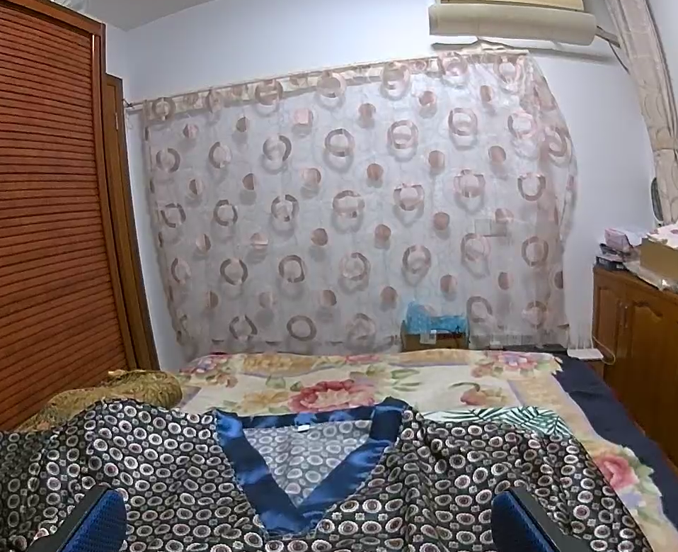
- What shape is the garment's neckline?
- The neckline is V-shaped.
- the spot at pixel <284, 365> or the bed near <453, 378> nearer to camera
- the bed near <453, 378>
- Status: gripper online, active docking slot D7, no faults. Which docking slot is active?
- Slot D7
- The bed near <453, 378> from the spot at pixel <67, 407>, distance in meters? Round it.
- ~1.1 meters
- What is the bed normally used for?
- Sleeping or resting
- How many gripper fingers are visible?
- There are two gripper fingers visible.
